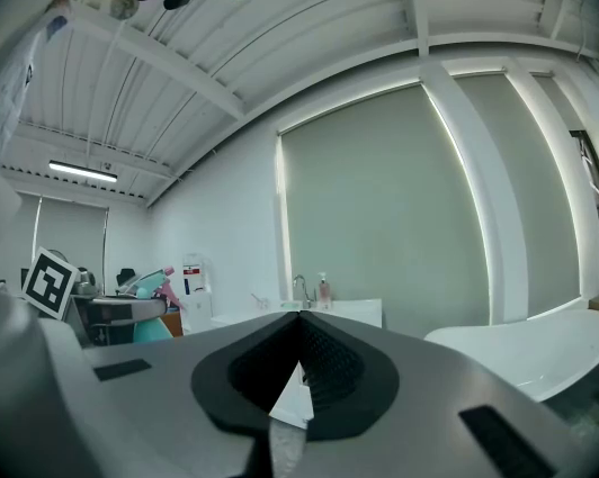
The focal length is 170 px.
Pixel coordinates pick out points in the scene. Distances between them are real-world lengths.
Euclidean the spot at pixel (249, 118)–the spot at pixel (339, 177)	4.1 ft
further back: the spot at pixel (301, 232) or the spot at pixel (418, 286)	the spot at pixel (301, 232)
camera-to-spot at pixel (258, 147) distance	5.5 ft
est. distance the spot at pixel (395, 241) to the spot at pixel (258, 147)	5.3 ft
the spot at pixel (249, 118) z-depth	5.3 ft
